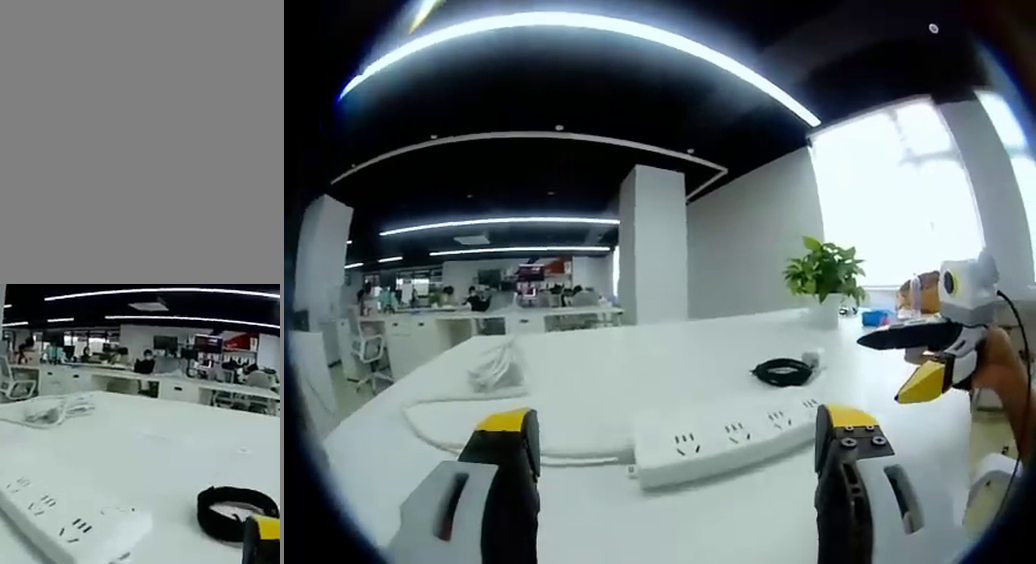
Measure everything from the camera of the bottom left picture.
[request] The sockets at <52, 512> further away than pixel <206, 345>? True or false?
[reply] False
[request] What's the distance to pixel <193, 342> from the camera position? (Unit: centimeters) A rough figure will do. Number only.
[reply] 467
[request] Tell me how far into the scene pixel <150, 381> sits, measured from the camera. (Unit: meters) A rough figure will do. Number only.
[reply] 2.81
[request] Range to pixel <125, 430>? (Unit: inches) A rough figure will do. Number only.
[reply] 23
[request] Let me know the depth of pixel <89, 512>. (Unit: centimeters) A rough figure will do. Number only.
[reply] 20
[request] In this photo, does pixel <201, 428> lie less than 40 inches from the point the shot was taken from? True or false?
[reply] True
